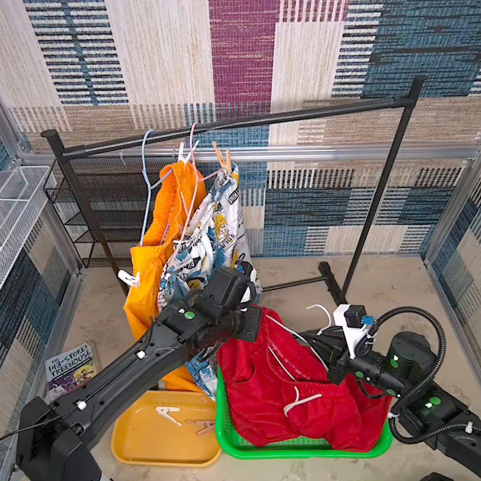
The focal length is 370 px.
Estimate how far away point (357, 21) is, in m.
0.746
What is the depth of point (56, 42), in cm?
76.3
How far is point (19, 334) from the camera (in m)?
0.959
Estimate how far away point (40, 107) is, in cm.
87.0
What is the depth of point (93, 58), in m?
0.791
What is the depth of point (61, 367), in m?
0.959
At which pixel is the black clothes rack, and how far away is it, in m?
(65, 148), 0.587 m
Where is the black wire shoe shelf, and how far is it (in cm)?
(109, 183), 104.3 cm
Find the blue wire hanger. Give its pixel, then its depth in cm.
(151, 187), 65.4 cm
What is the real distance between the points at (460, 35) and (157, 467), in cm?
113.0
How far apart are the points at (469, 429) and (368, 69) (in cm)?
75.3
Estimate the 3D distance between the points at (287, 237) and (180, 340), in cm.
77.6
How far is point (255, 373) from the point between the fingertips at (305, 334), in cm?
15.5
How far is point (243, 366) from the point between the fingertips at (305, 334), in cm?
16.6
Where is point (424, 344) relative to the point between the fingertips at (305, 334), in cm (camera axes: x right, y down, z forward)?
15.8, -0.1, -15.3
